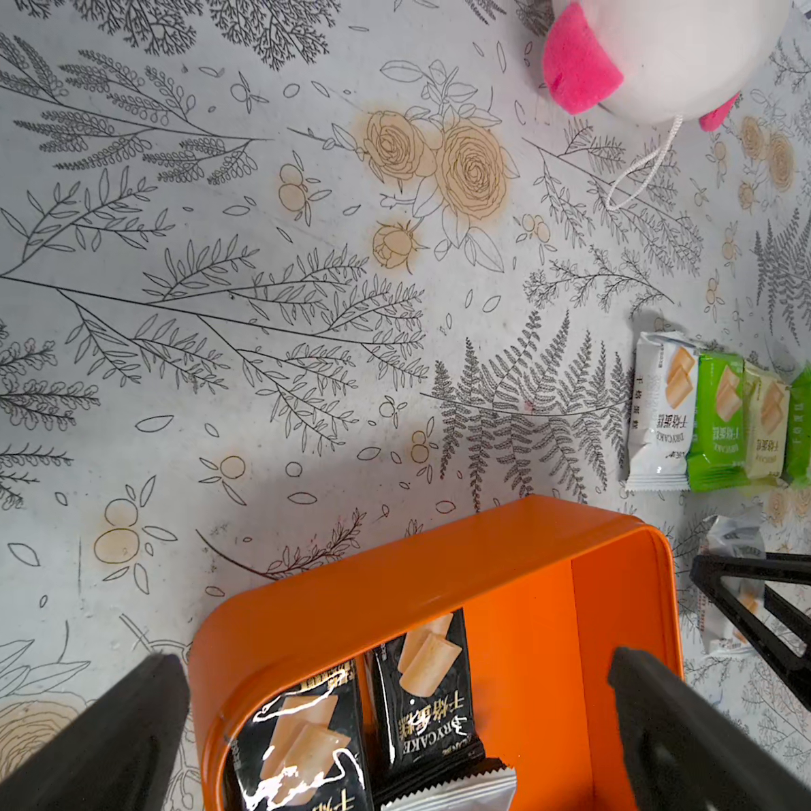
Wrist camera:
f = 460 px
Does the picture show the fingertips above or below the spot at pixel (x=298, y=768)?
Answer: above
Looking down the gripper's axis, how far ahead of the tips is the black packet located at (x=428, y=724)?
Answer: 4.7 cm
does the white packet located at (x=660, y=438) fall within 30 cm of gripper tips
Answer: yes
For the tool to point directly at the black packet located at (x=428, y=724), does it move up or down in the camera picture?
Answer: down
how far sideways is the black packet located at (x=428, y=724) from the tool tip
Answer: right by 1.5 cm
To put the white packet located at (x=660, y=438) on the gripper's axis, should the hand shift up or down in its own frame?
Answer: down
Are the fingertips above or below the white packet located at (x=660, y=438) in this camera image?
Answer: below
